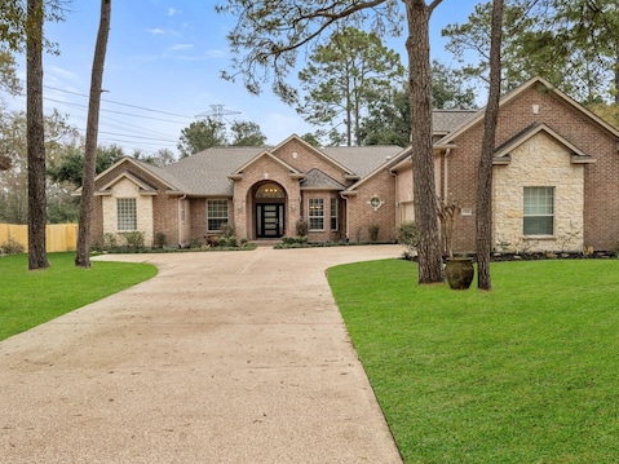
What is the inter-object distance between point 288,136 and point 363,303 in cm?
1938

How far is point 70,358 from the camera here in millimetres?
5240

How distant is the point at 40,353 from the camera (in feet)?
18.0

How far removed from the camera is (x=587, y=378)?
3.94m

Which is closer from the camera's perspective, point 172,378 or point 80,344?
point 172,378

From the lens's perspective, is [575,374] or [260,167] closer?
[575,374]

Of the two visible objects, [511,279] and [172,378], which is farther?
[511,279]

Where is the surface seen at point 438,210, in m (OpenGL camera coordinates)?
(3.43, 0.58, -11.85)

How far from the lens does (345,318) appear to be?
6975 millimetres

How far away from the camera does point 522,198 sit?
15914 millimetres

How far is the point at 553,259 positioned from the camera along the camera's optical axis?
1415 centimetres

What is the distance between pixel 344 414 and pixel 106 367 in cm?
275

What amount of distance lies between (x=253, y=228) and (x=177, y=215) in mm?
4655

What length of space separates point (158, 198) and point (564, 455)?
2307cm

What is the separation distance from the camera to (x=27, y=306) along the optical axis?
8.38 metres

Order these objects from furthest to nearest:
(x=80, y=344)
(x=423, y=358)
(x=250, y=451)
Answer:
(x=80, y=344) > (x=423, y=358) > (x=250, y=451)

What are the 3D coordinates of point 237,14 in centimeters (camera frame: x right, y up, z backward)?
(-176, 531, -1109)

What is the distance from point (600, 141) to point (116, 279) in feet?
55.7

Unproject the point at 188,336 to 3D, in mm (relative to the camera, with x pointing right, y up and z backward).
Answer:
(-1619, -1399, -6157)

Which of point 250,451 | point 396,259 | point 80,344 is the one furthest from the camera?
point 396,259

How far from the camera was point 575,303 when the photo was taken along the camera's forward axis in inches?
274

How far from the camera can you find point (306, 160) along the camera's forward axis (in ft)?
86.1

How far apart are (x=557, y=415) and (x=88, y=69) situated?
57.6ft
